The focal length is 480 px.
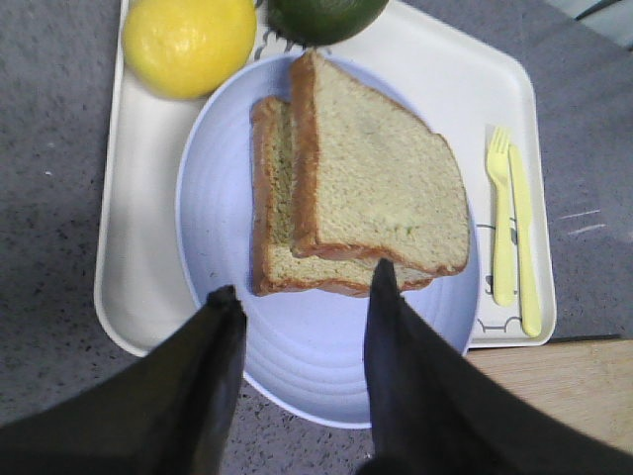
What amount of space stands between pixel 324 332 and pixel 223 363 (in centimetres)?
21.3

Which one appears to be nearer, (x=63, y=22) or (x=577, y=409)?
(x=63, y=22)

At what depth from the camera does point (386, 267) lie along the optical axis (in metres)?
0.131

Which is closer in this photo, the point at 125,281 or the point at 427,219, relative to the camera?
the point at 125,281

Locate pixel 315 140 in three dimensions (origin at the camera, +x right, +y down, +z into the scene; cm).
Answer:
(-0.1, -3.8, 24.4)

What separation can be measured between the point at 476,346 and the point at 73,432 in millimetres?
356

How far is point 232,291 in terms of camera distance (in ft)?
0.380

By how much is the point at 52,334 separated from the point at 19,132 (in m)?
0.098

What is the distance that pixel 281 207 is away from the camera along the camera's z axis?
270 mm

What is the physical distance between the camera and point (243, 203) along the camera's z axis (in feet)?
0.924

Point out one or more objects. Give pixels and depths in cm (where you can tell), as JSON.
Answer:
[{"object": "plate", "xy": [326, 356], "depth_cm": 29.4}, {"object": "sandwich", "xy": [377, 188], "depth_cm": 26.7}, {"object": "tray", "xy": [138, 227], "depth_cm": 25.7}, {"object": "yellow lemon", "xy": [189, 39], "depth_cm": 23.9}, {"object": "green fruit", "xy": [322, 15]}]

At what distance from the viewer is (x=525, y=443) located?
0.064 m

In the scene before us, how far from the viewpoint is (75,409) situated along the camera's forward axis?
0.224 ft

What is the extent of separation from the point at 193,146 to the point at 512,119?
1.130 feet

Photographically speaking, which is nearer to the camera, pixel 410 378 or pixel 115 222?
pixel 410 378

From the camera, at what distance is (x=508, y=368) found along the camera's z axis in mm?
384

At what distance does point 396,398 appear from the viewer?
0.323 ft

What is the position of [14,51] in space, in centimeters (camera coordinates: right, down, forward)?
(-14.9, -8.0, 24.0)
